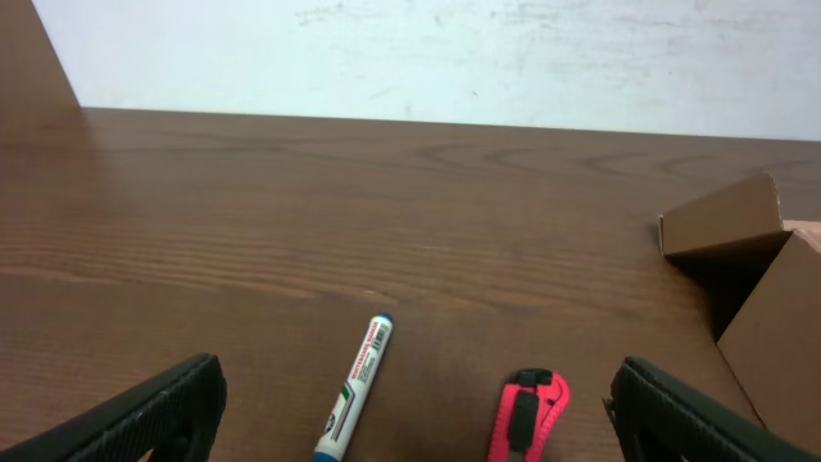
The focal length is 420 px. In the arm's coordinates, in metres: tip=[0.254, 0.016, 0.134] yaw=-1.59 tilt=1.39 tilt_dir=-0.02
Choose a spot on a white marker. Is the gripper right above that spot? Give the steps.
White marker: at (347, 415)
Going straight down, the gripper lands: below the image
Error right in the image ≈ -0.033 m
Error up in the image ≈ 0.067 m
Image right, in the arm's axes = (cos(yaw), sin(yaw)) = (cos(-1.59), sin(-1.59)) = (-0.019, -1.000)
Image up, in the arm's axes = (-sin(yaw), cos(yaw)) = (1.000, -0.019)
Move = error right × image right + error up × image up = -0.033 × (-0.019, -1.000) + 0.067 × (1.000, -0.019) = (0.068, 0.032) m
Goal = tip + move = (0.254, 0.016) + (0.068, 0.032) = (0.322, 0.048) m
Length of the move = √(0.068² + 0.032²) = 0.075 m
Lined up (within 0.02 m)? 0.075 ≥ 0.02, so no
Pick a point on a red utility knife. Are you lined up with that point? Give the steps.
Red utility knife: at (534, 402)
Going straight down, the gripper lands: below the image
Error right in the image ≈ 0.073 m
Error up in the image ≈ 0.077 m
Image right, in the arm's axes = (cos(yaw), sin(yaw)) = (cos(-1.59), sin(-1.59)) = (-0.019, -1.000)
Image up, in the arm's axes = (-sin(yaw), cos(yaw)) = (1.000, -0.019)
Move = error right × image right + error up × image up = 0.073 × (-0.019, -1.000) + 0.077 × (1.000, -0.019) = (0.076, -0.074) m
Goal = tip + move = (0.254, 0.016) + (0.076, -0.074) = (0.330, -0.058) m
Length of the move = √(0.076² + (-0.074)²) = 0.106 m
Lined up (within 0.02 m)? 0.106 ≥ 0.02, so no
